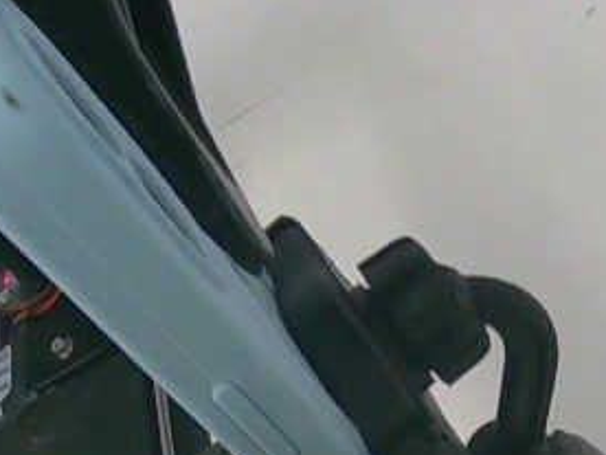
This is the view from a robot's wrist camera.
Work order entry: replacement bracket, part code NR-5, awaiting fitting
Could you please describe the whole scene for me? A long light blue part runs diagonally across the left side, with black parts alongside it, including a knob-like piece and a curved black tube or cable at the lower right. Some thin orange or red wires and dark components show at the left edge. The background is a plain, pale grey surface.
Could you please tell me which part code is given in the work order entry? The part code is NR-5.
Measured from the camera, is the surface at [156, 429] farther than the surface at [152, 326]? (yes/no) Yes
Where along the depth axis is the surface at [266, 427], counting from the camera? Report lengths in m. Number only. 0.111
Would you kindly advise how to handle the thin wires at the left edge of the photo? Please move them gently and avoid pulling on them, so that they don't come loose or get damaged.
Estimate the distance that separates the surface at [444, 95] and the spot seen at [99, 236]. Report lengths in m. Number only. 0.404
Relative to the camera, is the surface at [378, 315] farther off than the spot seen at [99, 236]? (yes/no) Yes
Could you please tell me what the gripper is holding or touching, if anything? I can't clearly make out a gripper holding or touching anything in this view.
